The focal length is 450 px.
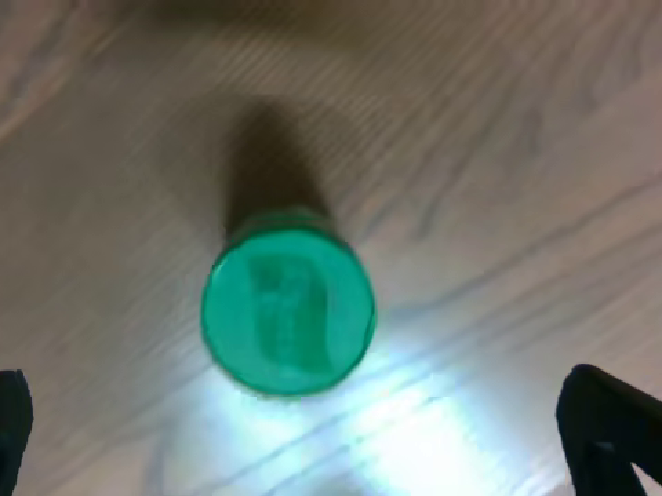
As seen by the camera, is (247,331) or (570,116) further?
(570,116)

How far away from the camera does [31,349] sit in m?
0.239

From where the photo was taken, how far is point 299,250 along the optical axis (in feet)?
0.516

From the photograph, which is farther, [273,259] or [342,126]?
[342,126]

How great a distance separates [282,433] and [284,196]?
0.462 feet

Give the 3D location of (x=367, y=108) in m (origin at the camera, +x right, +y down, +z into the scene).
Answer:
(0.018, -0.072, 0.233)

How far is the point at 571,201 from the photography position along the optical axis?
0.254 m

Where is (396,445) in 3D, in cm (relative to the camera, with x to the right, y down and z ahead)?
(3.9, 12.0, 27.4)

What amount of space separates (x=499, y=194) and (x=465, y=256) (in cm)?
3.8

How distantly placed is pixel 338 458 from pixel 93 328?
16.3cm

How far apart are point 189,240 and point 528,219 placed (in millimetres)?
186

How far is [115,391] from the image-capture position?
249mm

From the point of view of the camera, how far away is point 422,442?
27.5 centimetres

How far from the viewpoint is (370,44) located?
226 millimetres

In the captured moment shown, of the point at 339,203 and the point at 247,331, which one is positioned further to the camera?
the point at 339,203

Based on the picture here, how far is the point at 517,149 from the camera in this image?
9.66 inches

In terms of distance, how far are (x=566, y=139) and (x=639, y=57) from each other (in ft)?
0.177

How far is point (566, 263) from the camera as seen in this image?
0.858 ft

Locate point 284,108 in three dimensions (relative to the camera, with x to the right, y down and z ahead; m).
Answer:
(-0.024, -0.072, 0.228)

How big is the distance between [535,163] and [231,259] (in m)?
0.178

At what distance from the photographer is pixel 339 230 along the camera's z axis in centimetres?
24.4

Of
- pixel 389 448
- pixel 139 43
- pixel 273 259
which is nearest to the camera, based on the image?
pixel 273 259

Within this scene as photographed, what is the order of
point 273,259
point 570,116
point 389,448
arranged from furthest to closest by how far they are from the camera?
point 389,448, point 570,116, point 273,259
